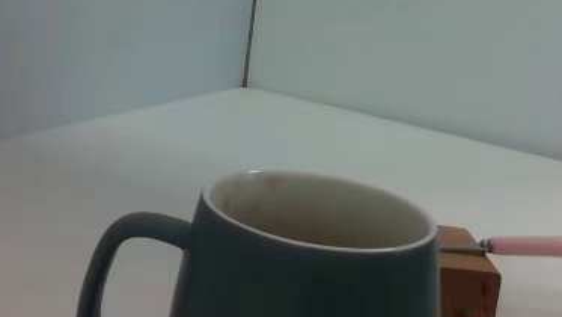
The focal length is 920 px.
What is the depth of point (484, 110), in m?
0.881
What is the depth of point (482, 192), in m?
0.698
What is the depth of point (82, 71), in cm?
74.6
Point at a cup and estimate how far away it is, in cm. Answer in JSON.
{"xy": [308, 270], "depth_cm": 26.9}
